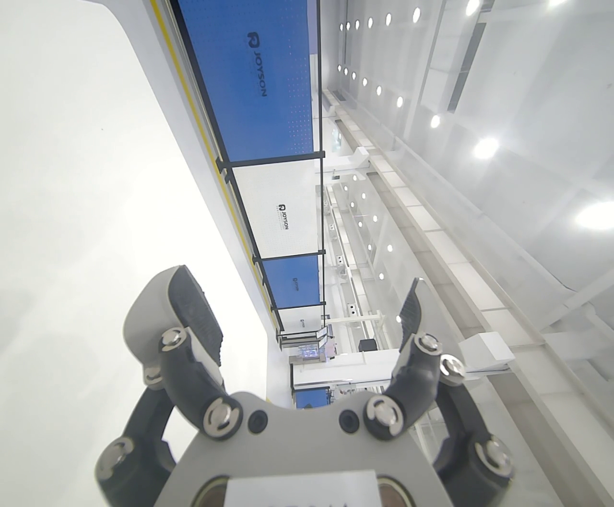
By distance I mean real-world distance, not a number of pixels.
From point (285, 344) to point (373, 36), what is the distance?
8593 mm

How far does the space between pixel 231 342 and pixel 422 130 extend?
6027 mm

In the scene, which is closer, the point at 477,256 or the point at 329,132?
the point at 477,256

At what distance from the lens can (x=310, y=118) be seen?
6.444ft

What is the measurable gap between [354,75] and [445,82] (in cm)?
452.1

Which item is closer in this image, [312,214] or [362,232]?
[312,214]

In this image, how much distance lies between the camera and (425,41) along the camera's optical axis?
4.31m

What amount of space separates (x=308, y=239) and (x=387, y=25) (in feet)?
21.88

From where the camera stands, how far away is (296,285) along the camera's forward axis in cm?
346.2

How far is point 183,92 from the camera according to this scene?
1638 millimetres

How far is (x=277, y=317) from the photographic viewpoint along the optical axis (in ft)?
13.33

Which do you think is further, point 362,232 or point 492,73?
point 362,232

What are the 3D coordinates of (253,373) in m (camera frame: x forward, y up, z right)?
(0.739, -0.367, -0.167)

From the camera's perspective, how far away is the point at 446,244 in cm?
427.0

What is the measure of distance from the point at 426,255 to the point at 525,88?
3.02 m

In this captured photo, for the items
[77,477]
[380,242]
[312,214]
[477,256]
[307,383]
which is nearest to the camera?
[77,477]

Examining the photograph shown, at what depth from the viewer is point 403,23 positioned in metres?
4.82

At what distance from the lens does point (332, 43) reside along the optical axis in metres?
7.10

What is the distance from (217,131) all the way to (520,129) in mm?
4084

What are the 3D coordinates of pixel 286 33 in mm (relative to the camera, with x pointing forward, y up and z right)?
(1574, 1723, -116)

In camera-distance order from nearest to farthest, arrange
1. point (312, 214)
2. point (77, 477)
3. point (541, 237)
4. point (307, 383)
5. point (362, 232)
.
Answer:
point (77, 477)
point (312, 214)
point (541, 237)
point (307, 383)
point (362, 232)

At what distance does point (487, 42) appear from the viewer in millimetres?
3232

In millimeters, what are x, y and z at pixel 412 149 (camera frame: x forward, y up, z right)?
(5143, 2790, 2640)
